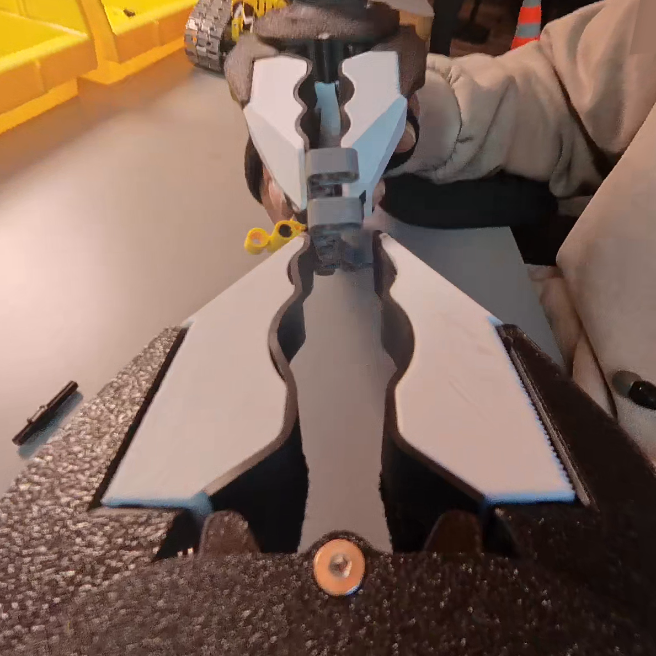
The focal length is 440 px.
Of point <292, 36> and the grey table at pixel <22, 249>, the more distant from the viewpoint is the grey table at pixel <22, 249>.
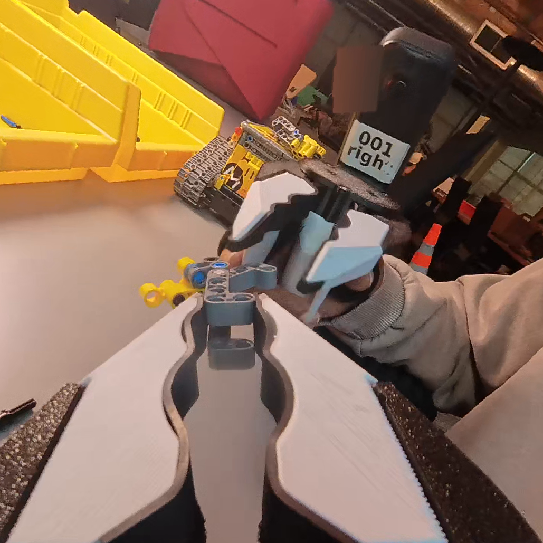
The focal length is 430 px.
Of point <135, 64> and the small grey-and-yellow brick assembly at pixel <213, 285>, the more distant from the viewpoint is point <135, 64>.
